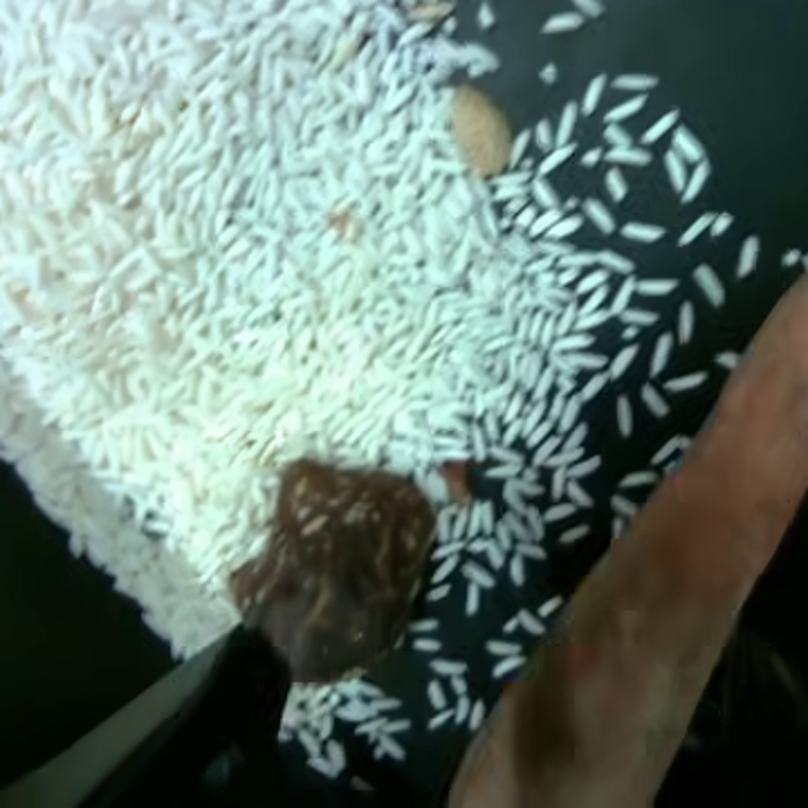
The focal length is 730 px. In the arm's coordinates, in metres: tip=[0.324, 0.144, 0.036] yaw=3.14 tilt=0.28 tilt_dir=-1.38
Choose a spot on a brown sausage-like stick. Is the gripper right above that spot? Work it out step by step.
Brown sausage-like stick: pixel (575, 744)
Going straight down, the gripper lands at: (512, 548)
Gap right in the image ≈ 0.011 m
Gap up in the image ≈ -0.018 m
Image right, in the arm's axes = (cos(yaw), sin(yaw)) = (cos(3.14), sin(3.14)) = (-1.000, 0.002)
Image up, in the arm's axes = (-sin(yaw), cos(yaw)) = (-0.002, -1.000)
Move = gap right × image right + gap up × image up = 0.011 × (-1.000, 0.002) + (-0.018) × (-0.002, -1.000) = (-0.011, 0.018) m
Goal = tip + move = (0.324, 0.144) + (-0.011, 0.018) = (0.313, 0.162) m
Distance to move = √((-0.011)² + 0.018²) = 0.021 m
Lined up (within 0.02 m)? 0.021 ≥ 0.02, so no
